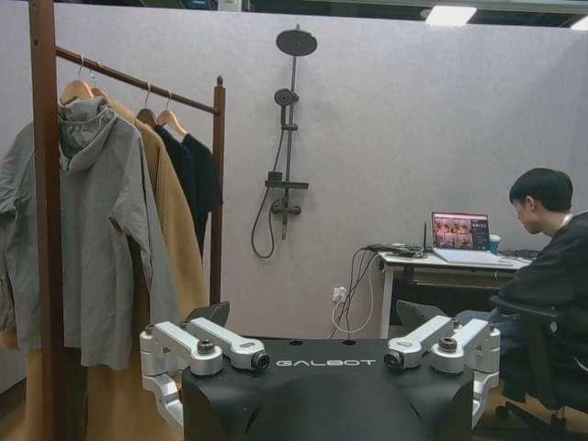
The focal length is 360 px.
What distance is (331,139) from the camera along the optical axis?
2373 millimetres

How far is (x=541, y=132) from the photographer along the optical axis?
2.334 metres

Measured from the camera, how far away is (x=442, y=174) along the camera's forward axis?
2.376 metres

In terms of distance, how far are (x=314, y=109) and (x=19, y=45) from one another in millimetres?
1991

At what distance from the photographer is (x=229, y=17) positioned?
2.311 meters

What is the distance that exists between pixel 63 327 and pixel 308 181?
1694mm

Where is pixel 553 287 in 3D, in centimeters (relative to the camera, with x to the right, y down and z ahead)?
(92.3, 22.3, 129.1)

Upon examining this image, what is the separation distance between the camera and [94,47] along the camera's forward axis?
2.354 m

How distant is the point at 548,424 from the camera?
1.783 m

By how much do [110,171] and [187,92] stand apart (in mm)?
1631

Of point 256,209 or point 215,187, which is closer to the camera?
point 215,187

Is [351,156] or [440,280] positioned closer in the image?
[440,280]

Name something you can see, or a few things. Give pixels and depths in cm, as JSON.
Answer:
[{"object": "garment", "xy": [199, 171], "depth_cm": 114.6}, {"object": "clothes rack", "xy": [45, 239], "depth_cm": 89.7}]

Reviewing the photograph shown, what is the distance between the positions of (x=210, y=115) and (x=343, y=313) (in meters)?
1.593

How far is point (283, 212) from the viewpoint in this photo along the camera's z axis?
2318mm

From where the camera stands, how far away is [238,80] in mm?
2351

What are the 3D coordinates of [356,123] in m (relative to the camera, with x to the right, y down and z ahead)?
(0.387, -0.663, 2.359)

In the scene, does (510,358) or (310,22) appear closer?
(510,358)
